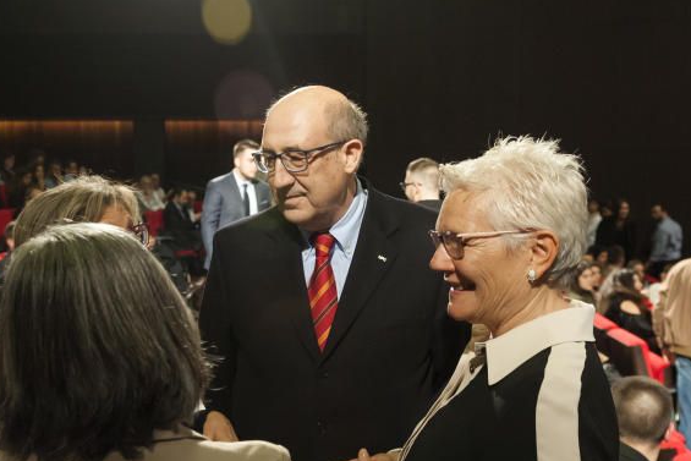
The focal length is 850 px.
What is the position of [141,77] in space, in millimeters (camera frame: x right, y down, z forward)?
(-2876, -2152, 11820)

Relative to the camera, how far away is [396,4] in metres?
11.4

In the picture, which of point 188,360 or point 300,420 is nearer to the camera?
point 188,360

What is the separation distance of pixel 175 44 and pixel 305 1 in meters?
1.88

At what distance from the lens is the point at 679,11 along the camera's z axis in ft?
37.4

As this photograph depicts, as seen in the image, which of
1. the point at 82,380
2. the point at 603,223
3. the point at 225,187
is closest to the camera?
the point at 82,380

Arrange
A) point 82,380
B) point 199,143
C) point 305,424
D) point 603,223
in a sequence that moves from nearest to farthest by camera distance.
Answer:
point 82,380
point 305,424
point 603,223
point 199,143

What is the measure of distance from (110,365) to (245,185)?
430 centimetres

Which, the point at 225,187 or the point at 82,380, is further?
the point at 225,187

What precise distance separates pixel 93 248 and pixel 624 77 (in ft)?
37.6

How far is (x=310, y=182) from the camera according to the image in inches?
73.1

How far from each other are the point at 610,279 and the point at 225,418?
4.80 m

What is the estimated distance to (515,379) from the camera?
1.15 meters

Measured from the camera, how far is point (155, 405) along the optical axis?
0.95 metres

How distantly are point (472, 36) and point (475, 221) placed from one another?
34.7 ft

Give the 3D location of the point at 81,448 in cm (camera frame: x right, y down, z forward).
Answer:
(-29, 24, 92)

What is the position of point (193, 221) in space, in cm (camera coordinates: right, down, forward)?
(-188, -11, 1039)

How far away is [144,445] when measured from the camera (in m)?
0.93

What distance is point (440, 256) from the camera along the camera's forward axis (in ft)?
4.40

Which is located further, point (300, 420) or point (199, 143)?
point (199, 143)

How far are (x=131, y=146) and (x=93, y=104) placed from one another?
1.23 meters

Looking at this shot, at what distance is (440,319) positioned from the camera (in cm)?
189

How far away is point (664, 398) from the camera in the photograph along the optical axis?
278 cm
